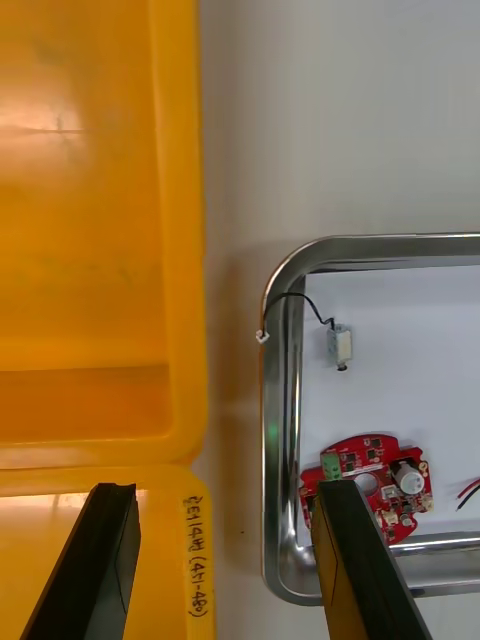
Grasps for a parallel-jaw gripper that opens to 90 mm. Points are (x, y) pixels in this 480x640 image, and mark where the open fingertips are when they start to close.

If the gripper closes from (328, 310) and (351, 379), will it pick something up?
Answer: Yes

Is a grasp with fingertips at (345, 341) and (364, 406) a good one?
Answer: No

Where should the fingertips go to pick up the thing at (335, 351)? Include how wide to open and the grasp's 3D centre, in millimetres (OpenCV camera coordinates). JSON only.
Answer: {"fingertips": [[311, 351], [364, 342]], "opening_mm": 33, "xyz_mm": [67, 23, 244]}

